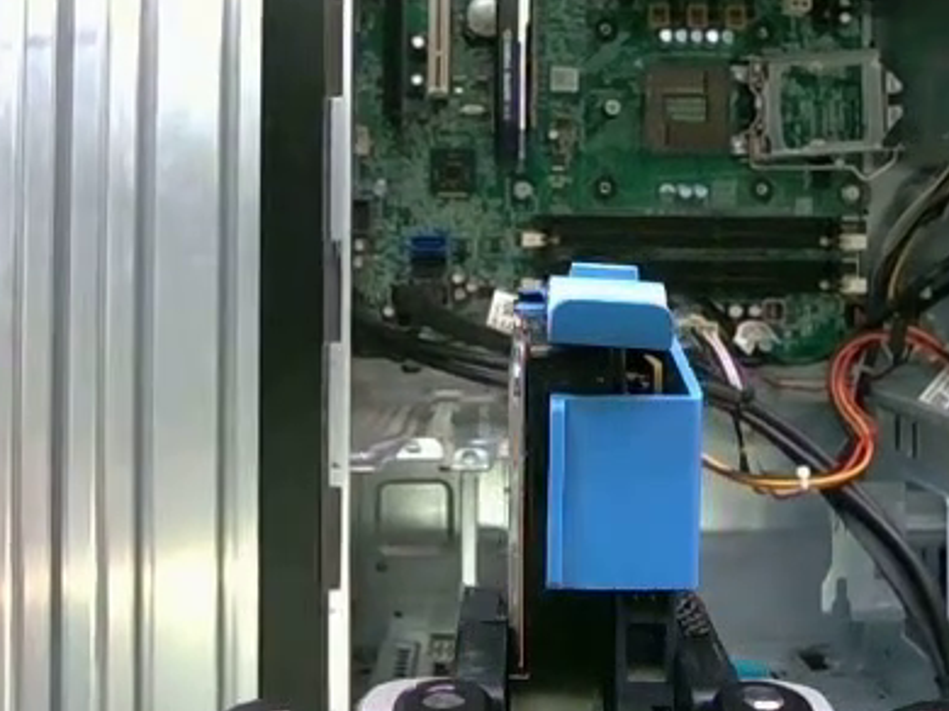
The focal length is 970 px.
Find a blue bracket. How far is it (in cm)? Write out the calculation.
Pixel: (621, 449)
Opposite edges: (549, 427), (703, 428)
Size in pixels = sqrt((703 - 549)^2 + (428 - 427)^2) = 154 px
Real size: about 2.0 cm
Depth = focal length * real size / size in pixels = 970 * 2.0 / 154 = 12.6 cm
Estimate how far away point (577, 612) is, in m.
0.132
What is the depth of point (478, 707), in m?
0.106
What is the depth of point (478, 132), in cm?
44.8
